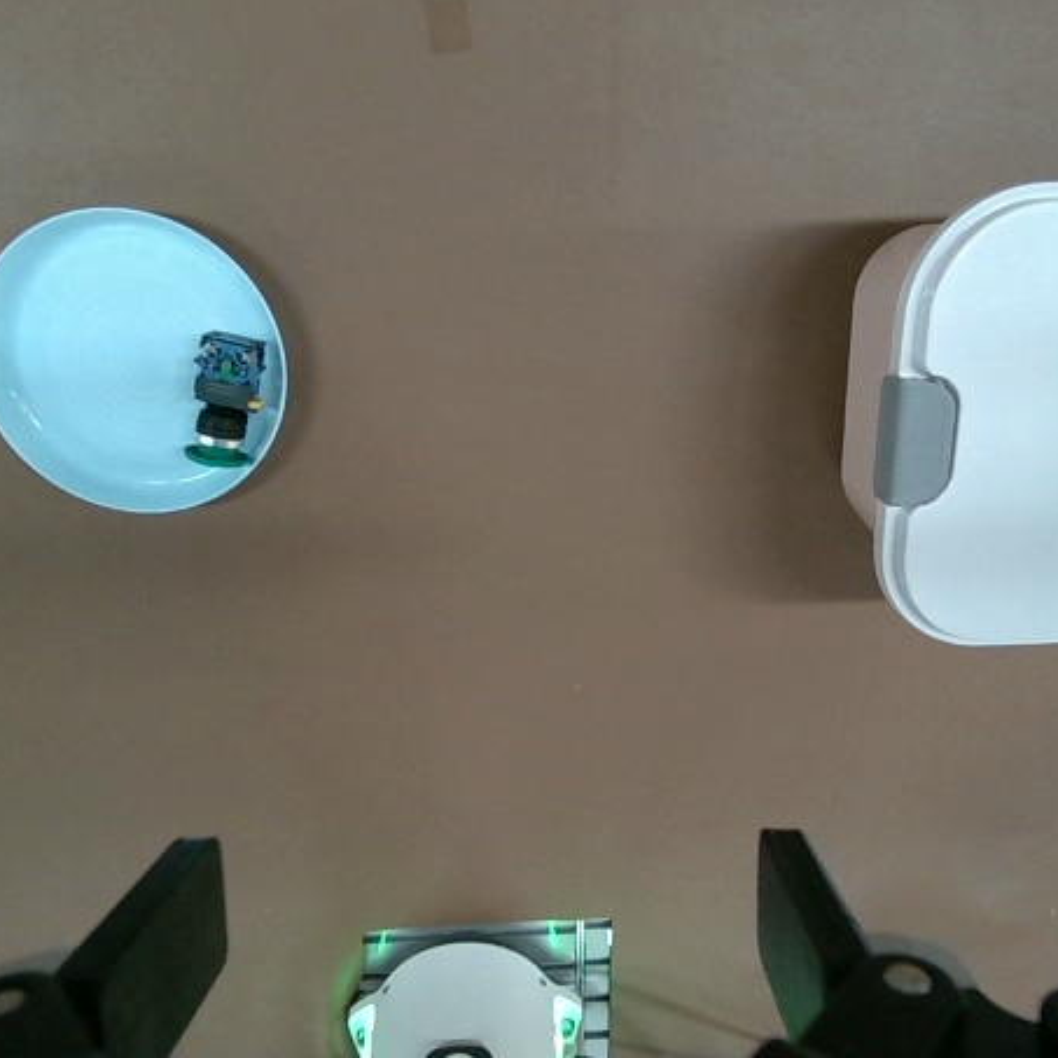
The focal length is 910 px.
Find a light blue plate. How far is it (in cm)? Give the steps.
Location: (96, 304)
Edge pixels: (26, 461), (229, 258)
Size in the image = sqrt((229 - 26)^2 + (461 - 258)^2) = 287 px
Physical size ≈ 18.1 cm
Distance = focal length * physical size / size in the image = 910 * 18.1 / 287 = 57.4 cm
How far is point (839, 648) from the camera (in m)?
0.65
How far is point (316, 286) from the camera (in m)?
0.55
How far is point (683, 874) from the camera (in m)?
0.71
